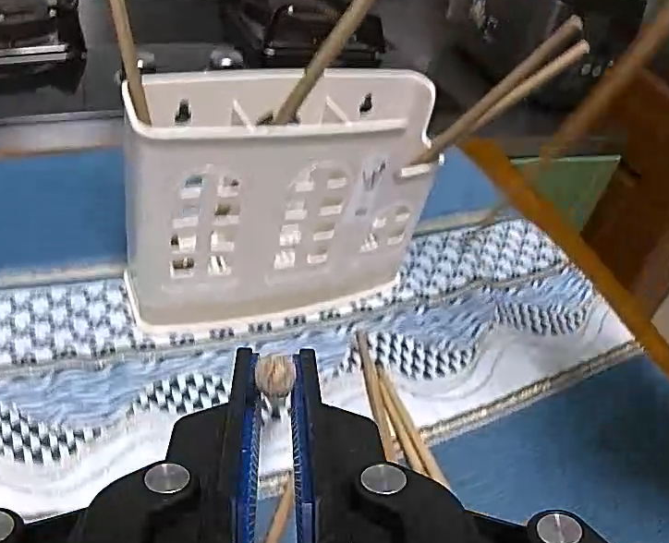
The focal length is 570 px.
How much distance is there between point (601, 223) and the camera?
1.009 m

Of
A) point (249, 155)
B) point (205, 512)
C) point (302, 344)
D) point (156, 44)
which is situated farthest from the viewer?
point (156, 44)

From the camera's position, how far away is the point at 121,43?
0.862ft

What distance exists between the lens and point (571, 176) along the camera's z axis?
86.6cm

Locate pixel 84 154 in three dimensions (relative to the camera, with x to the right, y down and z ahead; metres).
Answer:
(-0.222, -0.102, 0.466)

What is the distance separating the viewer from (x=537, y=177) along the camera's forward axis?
827 millimetres

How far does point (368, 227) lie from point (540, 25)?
595mm

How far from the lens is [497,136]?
737 millimetres

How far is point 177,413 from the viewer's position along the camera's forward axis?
0.305 meters

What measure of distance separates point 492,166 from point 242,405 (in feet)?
1.872

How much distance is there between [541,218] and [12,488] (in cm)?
52.3

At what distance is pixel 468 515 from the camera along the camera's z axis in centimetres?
7.5

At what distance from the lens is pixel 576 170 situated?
0.858 meters

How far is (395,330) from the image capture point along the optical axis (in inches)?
15.21

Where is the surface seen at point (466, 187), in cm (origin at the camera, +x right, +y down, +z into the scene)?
(13.3, -8.2, 55.7)

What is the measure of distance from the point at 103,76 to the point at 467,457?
56.9 centimetres

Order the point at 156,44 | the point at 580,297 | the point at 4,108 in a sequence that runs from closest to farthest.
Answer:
1. the point at 580,297
2. the point at 4,108
3. the point at 156,44

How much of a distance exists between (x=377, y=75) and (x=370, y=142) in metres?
0.079

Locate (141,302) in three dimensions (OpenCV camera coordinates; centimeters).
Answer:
(-11.5, 2.0, 32.9)

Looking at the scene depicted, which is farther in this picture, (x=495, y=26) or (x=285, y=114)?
(x=495, y=26)

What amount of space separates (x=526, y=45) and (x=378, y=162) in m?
0.610

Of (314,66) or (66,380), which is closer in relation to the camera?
(314,66)
